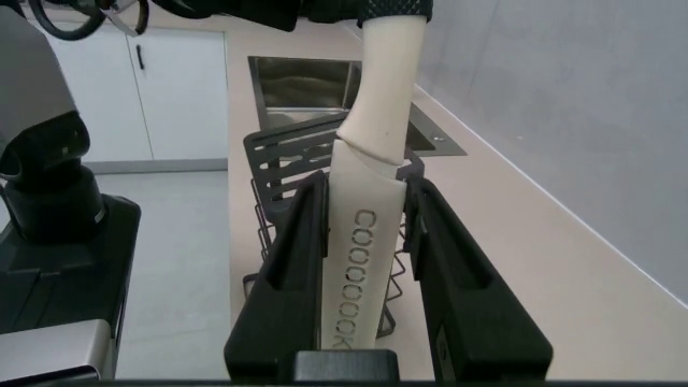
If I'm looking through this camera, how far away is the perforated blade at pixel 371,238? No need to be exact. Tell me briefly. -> The perforated blade at pixel 371,238 sits about 5 inches away.
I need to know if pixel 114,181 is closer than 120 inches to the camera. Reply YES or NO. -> YES
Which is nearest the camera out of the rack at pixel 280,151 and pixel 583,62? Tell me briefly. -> The rack at pixel 280,151 is closest.
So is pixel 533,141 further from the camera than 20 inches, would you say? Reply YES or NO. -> YES
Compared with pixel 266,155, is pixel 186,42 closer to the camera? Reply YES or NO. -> NO
